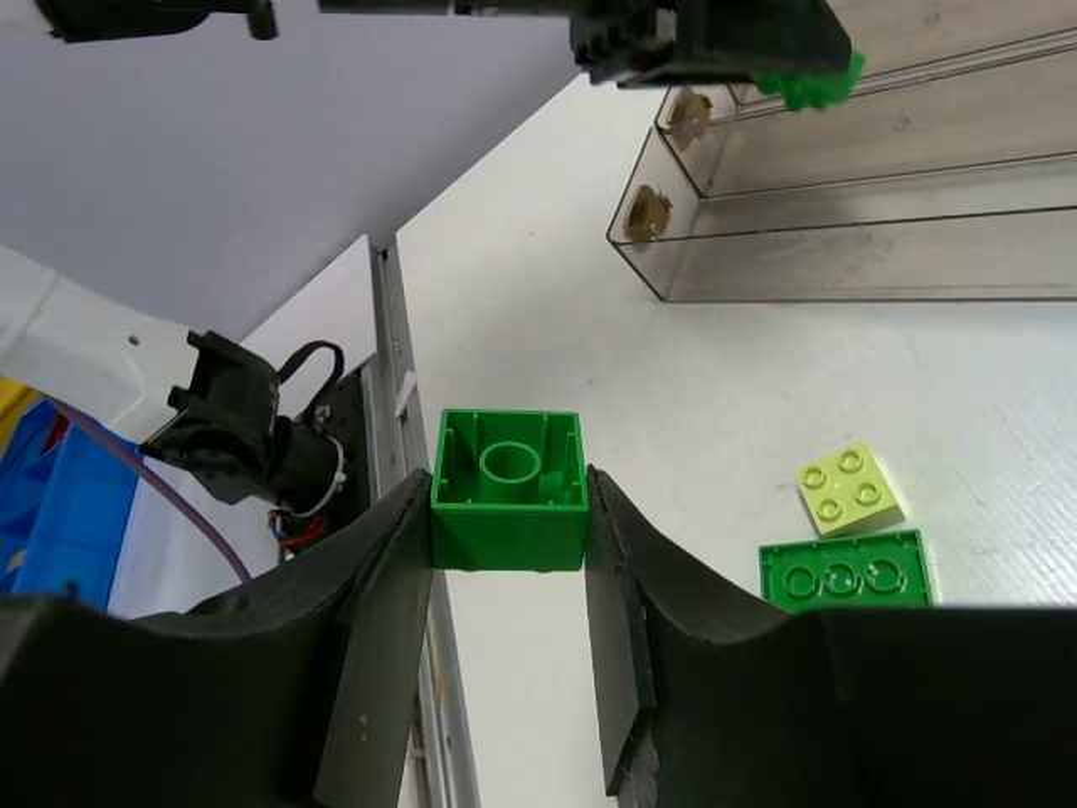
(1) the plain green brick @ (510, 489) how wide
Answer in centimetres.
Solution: roughly 3 centimetres
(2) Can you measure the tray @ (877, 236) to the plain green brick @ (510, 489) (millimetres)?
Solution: ~289 millimetres
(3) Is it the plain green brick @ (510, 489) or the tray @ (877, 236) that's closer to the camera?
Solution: The plain green brick, I think.
